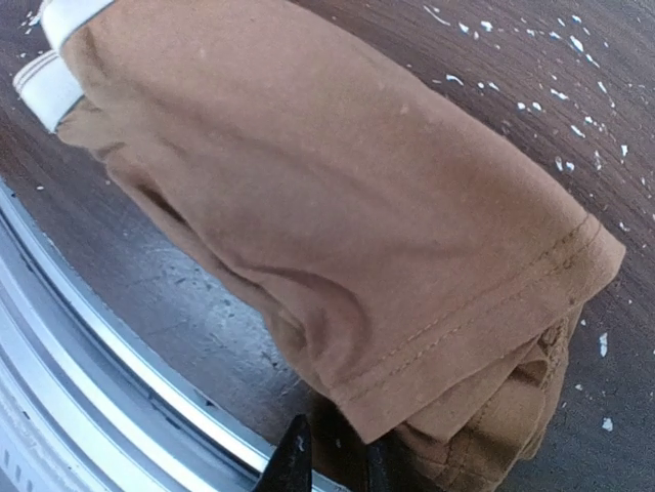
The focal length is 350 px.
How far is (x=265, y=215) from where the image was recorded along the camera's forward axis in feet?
0.327

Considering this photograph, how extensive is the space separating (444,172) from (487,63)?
48 millimetres

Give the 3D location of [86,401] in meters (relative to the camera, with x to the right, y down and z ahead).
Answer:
(-0.104, 0.067, 0.111)

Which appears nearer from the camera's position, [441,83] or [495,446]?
[495,446]

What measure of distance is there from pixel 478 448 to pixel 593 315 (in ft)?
0.190

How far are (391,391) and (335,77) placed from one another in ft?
0.306

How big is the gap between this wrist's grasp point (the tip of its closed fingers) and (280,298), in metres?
0.043

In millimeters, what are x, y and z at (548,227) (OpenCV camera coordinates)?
(60, -5, 84)

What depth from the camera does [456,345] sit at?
0.282 ft

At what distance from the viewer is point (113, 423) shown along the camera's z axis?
4.29 inches

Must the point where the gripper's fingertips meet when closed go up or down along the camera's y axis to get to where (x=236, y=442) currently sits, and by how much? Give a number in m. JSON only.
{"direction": "down", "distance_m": 0.021}

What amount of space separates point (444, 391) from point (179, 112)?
11.7 cm

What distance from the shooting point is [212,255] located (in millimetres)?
103

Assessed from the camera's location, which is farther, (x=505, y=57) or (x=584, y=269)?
(x=505, y=57)

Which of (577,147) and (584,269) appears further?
(577,147)

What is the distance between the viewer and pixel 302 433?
0.082 metres

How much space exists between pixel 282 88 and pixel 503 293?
0.089 metres

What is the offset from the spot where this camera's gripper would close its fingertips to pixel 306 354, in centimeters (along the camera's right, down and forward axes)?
(-0.9, -2.4, 0.2)

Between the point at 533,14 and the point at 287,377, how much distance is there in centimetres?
16.1

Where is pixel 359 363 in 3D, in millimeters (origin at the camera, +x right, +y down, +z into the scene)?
(7, 32, 90)

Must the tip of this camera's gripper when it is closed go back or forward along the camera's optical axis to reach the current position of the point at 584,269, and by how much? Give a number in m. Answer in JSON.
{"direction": "back", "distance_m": 0.017}

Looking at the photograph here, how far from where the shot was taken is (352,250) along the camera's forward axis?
0.097 metres

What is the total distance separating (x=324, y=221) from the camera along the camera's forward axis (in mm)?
97

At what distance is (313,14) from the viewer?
0.103 m

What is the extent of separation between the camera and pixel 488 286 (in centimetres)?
8.8
